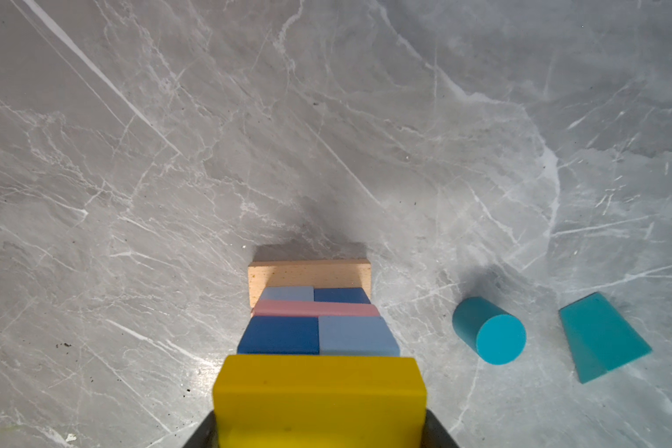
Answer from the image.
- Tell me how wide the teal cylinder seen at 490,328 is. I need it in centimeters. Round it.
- About 3 cm
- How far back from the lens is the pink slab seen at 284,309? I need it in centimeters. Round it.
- About 14 cm
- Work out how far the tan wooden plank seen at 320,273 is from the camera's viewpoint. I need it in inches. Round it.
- About 7 in
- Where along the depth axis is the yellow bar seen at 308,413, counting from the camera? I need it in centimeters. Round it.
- About 8 cm
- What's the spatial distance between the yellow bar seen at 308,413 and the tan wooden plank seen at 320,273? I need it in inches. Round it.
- About 4 in
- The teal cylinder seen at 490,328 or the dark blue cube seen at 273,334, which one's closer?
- The dark blue cube
